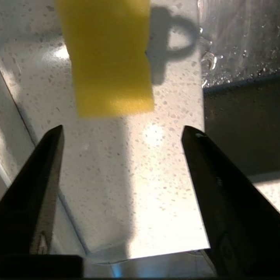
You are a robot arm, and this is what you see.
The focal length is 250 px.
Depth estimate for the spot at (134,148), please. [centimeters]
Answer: 23.9 centimeters
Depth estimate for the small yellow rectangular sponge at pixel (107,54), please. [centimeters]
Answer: 17.1 centimeters
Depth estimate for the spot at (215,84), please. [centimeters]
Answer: 43.6 centimeters
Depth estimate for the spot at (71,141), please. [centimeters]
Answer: 22.7 centimeters
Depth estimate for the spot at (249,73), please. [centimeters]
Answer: 43.7 centimeters
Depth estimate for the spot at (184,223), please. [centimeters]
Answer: 30.3 centimeters
